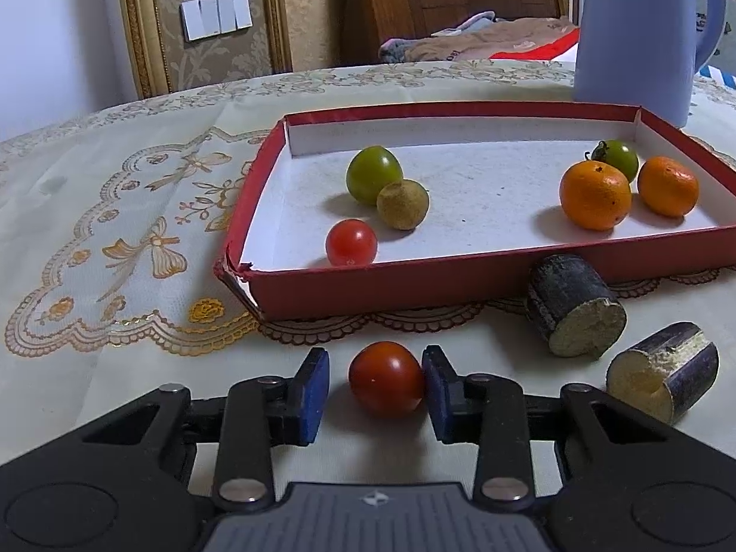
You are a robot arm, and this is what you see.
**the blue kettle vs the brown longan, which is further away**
The blue kettle.

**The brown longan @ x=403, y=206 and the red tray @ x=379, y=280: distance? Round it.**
3 inches.

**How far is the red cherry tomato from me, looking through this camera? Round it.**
8 inches.

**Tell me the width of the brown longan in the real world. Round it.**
1 inch.

